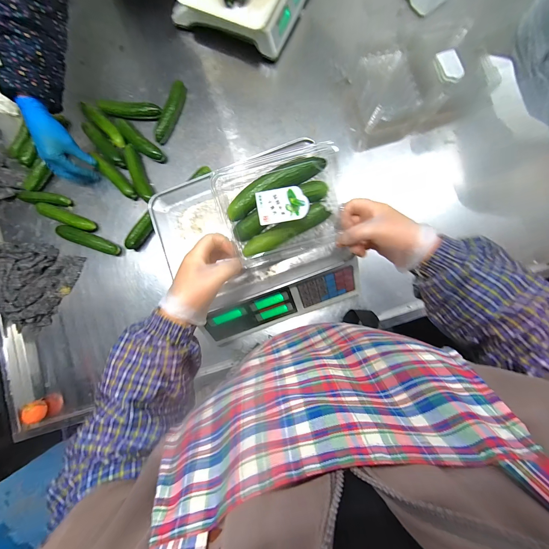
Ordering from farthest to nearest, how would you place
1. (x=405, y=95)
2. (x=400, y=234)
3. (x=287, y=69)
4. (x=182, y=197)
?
(x=287, y=69) → (x=405, y=95) → (x=182, y=197) → (x=400, y=234)

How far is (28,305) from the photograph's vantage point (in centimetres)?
55.4

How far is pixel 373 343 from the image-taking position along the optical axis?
249 millimetres

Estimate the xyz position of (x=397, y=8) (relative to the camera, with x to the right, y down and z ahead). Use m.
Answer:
(0.290, -0.628, 0.585)

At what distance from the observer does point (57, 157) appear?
521mm

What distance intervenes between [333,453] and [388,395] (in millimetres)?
75

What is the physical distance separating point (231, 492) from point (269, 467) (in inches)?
1.08

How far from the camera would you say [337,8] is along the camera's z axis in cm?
60.8

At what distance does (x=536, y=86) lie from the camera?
532 millimetres

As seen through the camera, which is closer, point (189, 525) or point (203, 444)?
point (189, 525)

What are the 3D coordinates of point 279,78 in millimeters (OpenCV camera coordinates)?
(12, -469, 594)

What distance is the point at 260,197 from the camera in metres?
0.315

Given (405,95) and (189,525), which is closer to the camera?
(189,525)

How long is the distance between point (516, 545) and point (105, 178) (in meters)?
0.774

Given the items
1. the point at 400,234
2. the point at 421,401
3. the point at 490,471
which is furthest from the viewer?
the point at 400,234

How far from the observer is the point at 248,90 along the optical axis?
60.0cm

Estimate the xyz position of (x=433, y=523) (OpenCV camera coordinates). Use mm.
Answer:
(71, 112, 111)

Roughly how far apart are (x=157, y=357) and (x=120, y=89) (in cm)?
70.1

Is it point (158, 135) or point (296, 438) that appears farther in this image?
point (158, 135)

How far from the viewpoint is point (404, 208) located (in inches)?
41.21

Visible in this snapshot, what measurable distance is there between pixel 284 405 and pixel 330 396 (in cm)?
3.8

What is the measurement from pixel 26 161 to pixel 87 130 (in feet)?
0.550

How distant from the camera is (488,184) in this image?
71.9 cm
